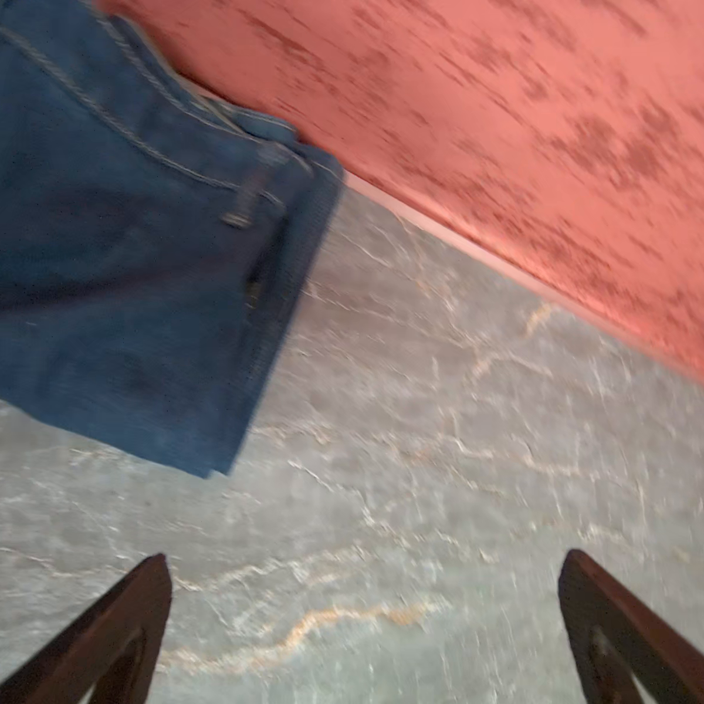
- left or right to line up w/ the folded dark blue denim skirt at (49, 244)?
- left
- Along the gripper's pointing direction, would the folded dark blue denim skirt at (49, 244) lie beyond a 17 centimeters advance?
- no
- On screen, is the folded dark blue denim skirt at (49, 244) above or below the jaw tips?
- above
